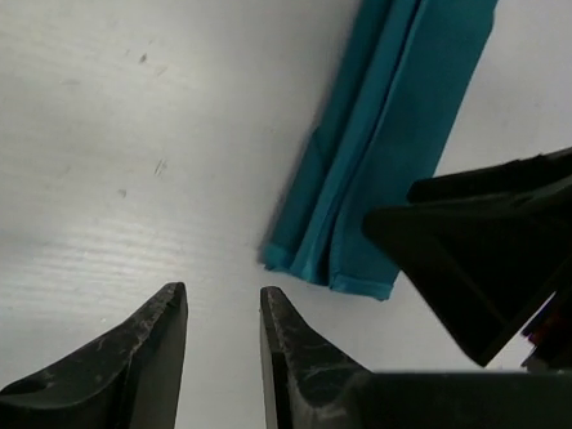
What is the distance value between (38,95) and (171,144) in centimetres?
5.7

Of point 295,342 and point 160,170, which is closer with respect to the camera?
point 295,342

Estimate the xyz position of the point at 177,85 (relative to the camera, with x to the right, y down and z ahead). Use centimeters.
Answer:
(-4.6, -5.4, 21.4)

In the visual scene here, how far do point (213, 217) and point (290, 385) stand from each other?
0.169 meters

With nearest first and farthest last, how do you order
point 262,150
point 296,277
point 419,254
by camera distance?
point 419,254 < point 262,150 < point 296,277

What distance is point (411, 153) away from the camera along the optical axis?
27.8cm

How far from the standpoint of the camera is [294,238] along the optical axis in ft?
0.839

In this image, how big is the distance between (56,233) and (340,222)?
13.3 cm

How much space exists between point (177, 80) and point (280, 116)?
0.179ft

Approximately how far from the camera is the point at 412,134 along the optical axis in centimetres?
27.6

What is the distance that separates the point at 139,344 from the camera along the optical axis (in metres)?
0.093

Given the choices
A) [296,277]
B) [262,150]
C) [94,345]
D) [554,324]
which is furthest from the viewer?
[296,277]

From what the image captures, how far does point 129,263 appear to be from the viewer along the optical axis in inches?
8.61

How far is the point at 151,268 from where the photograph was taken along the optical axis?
0.225 meters

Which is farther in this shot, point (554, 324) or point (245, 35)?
point (245, 35)

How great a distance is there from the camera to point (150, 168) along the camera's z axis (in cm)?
21.5

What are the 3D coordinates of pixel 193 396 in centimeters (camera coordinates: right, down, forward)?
(-4.8, 9.4, 25.4)

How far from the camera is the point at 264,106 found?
0.786 feet

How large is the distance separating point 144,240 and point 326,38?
0.130m

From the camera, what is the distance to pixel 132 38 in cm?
19.9

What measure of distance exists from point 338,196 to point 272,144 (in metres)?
0.041

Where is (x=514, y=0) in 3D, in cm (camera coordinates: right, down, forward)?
(13.5, -12.7, 31.9)

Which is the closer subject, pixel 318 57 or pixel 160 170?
pixel 160 170
